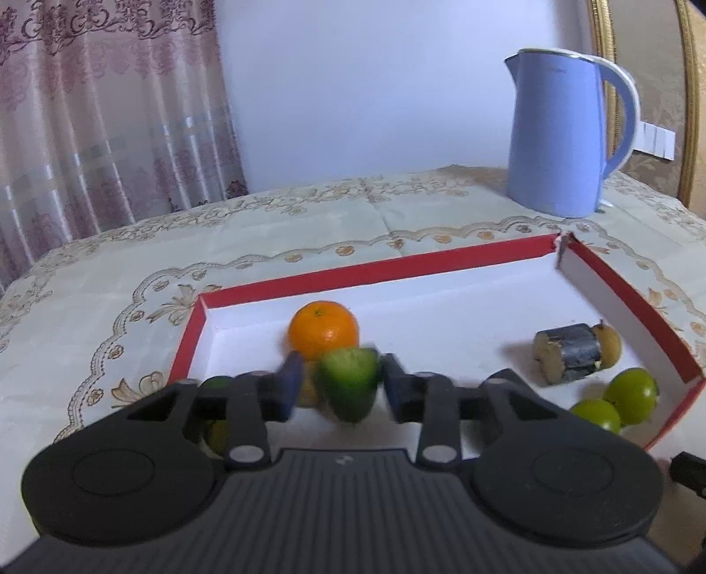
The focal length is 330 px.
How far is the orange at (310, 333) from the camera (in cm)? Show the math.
Real span ≈ 4.3 cm
Edge pixels: (286, 344), (353, 315)
Apparent span = √((353 − 286)² + (344 − 315)²) = 73 px
Distance = focal length × real span ÷ apparent span = 330 × 4.3 ÷ 73 = 19.4 cm
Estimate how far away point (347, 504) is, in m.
0.047
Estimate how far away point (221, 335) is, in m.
0.237
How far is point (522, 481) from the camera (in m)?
0.047
